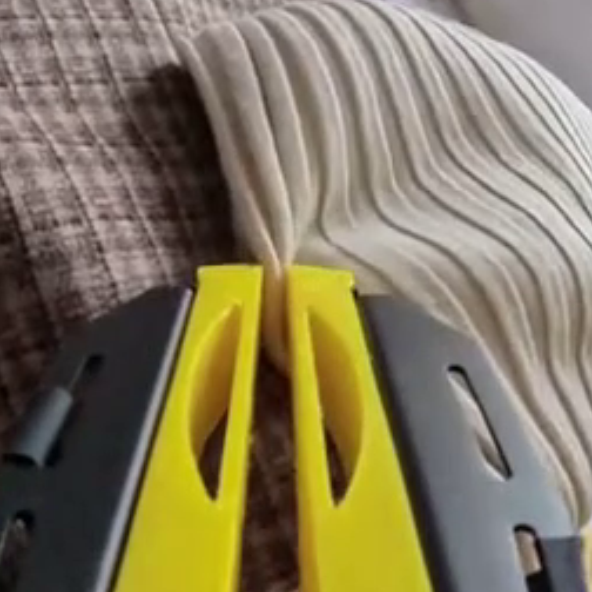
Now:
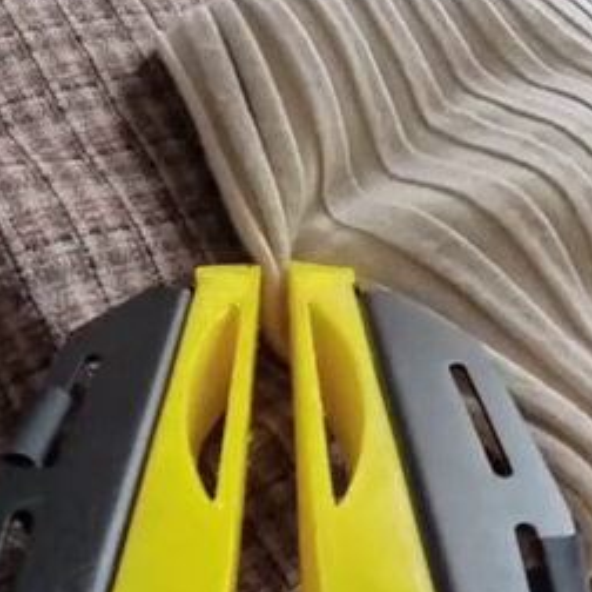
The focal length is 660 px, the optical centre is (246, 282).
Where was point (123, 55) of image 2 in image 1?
[135, 58]
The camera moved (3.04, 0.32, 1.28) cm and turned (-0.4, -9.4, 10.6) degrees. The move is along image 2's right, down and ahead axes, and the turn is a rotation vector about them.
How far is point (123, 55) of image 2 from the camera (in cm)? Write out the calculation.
Match in image 1: (135, 58)
Lens distortion: too large to triangulate
Estimated depth ≈ 24.7 cm
